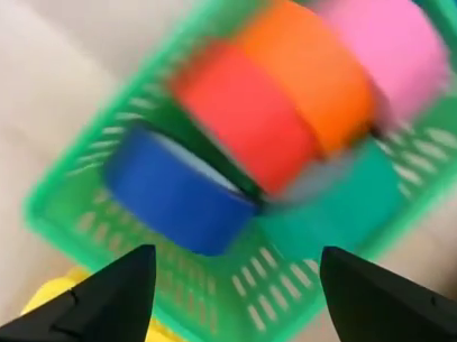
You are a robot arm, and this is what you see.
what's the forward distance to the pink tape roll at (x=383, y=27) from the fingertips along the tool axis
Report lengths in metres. 0.043
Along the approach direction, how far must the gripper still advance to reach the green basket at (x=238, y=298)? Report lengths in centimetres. 5.4
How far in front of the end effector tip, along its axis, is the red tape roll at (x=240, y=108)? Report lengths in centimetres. 3.6
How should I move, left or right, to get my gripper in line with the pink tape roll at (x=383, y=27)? right
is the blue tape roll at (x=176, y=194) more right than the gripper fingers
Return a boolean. false
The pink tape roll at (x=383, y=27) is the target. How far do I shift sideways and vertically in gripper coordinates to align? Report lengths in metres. right 0.050, then up 0.068
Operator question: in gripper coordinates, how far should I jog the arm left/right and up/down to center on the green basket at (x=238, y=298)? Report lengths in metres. right 0.004, then down 0.051
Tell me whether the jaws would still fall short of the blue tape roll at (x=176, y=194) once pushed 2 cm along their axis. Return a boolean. true
